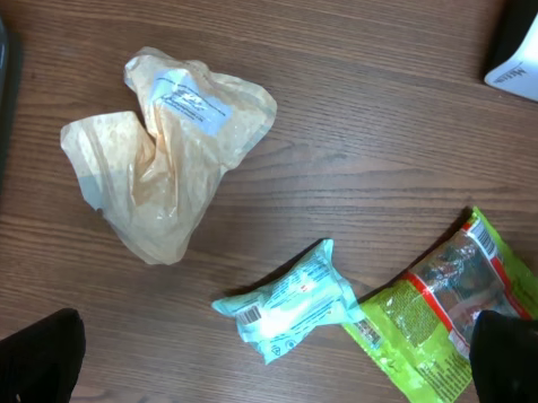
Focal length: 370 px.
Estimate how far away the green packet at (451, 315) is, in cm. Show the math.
Physical size ≈ 18.0 cm
Opposite edges: (385, 372), (518, 259)
Apparent size = √((518 − 385)² + (372 − 259)²) = 175 px
Depth = focal length × physical size ÷ apparent size = 370 × 18.0 ÷ 175 = 38.1 cm
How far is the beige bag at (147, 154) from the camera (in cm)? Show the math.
Physical size ≈ 15.9 cm
Opposite edges: (105, 217), (207, 68)
Apparent size = √((207 − 105)² + (217 − 68)²) = 181 px
Depth = focal length × physical size ÷ apparent size = 370 × 15.9 ÷ 181 = 32.5 cm
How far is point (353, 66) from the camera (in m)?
0.370
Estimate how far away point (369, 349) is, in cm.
37.2
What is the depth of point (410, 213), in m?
0.383
